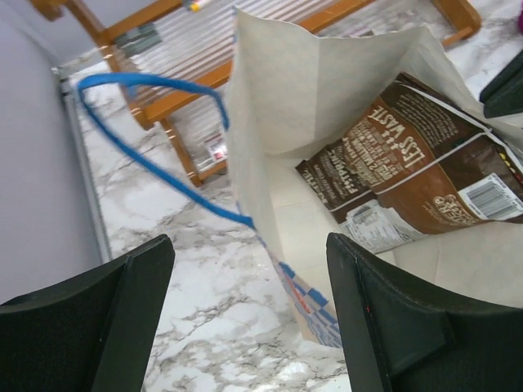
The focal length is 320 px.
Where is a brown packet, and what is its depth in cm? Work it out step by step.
Pixel: (442, 175)
Endpoints: (383, 92), (477, 224)
Span in pixels = sqrt((477 - 383)**2 + (224 - 92)**2) = 162 px
Physical span ~ 15.3 cm
Distance from the camera = focal length * physical span / span in pixels = 320 * 15.3 / 162 = 30.2 cm
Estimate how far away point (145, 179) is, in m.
0.521
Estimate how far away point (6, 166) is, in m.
0.407
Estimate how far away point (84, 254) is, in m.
0.491
